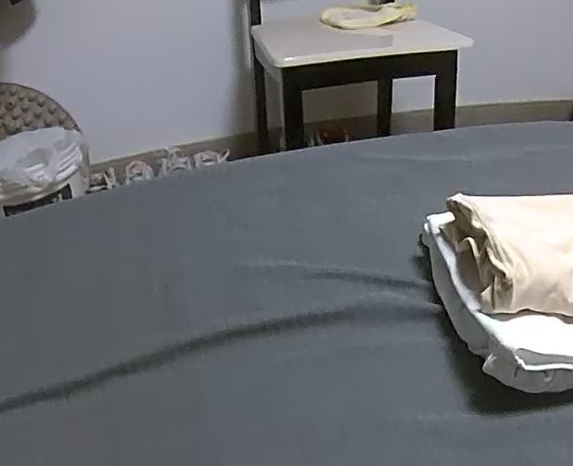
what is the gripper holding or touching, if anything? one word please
nothing

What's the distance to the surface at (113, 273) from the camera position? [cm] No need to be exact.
50 cm

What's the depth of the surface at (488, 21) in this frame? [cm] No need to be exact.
191 cm

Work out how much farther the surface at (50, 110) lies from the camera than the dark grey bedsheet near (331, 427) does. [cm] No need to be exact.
136 cm

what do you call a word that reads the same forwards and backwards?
it's called a palindrome.

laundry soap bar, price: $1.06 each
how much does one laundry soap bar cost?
$1.06 each

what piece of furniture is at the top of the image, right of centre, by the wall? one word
chair

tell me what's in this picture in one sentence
a grey-covered surface with folded beige and white cloth on the right, and a chair and a bin with a plastic bag by the wall behind it.

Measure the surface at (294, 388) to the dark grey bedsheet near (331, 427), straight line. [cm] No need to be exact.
4 cm

